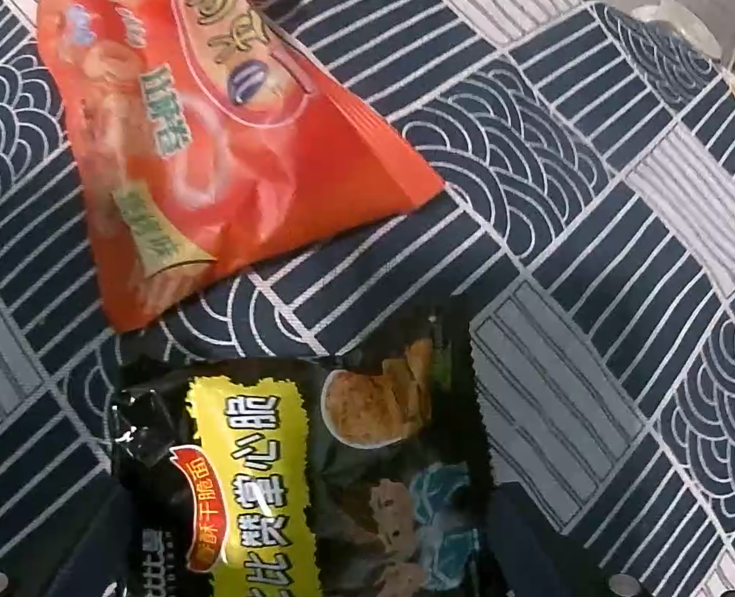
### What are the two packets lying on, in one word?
Cloth

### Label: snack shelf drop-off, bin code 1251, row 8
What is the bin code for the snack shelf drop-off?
The bin code is 1251.

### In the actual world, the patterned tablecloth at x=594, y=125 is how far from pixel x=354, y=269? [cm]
Roughly 13.2 cm in a straight line.

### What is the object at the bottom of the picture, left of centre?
It is a black snack packet with a yellow label.

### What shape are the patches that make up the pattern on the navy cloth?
The patches are four-sided, like squares or diamonds.

